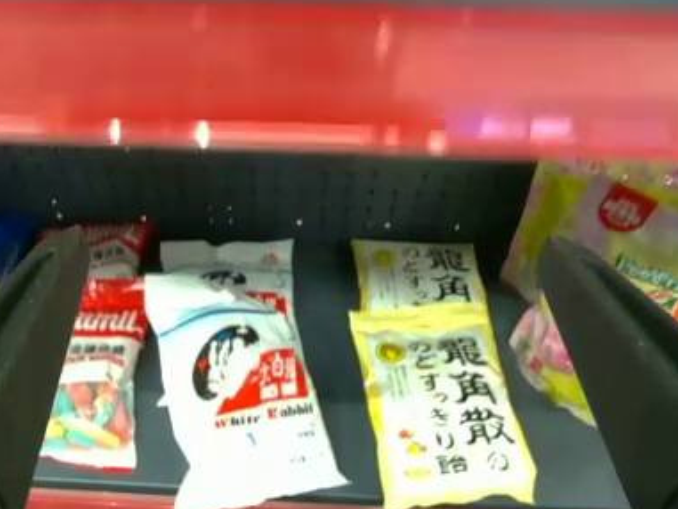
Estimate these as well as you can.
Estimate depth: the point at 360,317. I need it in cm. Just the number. 53.0
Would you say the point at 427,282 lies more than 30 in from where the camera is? No.
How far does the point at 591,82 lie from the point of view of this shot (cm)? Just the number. 17.4
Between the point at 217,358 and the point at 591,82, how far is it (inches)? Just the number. 13.5
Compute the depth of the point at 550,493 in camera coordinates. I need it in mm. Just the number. 458
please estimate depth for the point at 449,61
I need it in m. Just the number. 0.170
